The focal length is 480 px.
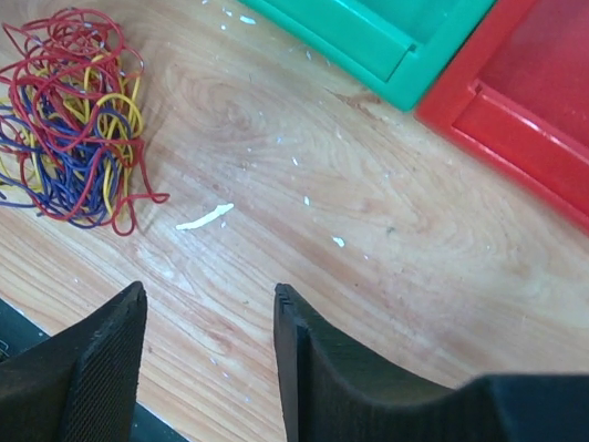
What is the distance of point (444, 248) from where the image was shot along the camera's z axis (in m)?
0.243

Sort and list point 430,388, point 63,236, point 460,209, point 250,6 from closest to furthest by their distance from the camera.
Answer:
point 430,388 → point 250,6 → point 460,209 → point 63,236

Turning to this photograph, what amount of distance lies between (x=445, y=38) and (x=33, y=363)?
6.92 inches

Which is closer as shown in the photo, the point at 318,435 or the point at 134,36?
the point at 318,435

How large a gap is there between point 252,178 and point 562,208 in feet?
0.454

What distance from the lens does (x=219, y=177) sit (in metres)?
0.254

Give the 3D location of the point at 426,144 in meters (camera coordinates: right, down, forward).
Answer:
(0.063, -0.037, 0.244)

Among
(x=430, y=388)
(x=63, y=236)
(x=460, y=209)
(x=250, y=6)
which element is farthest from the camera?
(x=63, y=236)

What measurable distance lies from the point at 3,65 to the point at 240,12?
0.147 meters

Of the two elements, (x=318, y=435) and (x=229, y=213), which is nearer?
(x=318, y=435)

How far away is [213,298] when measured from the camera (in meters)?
0.254

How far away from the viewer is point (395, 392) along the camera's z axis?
0.225 feet

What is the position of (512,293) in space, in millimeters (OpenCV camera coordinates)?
(102, 34, 240)

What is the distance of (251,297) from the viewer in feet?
0.826

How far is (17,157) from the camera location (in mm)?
252

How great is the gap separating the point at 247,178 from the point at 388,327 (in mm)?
104

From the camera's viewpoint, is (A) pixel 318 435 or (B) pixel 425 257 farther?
(B) pixel 425 257

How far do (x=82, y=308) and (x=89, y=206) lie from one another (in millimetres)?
61

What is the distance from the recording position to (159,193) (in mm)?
257

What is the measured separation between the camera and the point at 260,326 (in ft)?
0.825

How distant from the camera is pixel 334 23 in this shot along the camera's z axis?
0.683 ft

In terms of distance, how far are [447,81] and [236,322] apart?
0.152 metres

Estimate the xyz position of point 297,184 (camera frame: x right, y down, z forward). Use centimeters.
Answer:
(0.1, -1.9, 25.0)
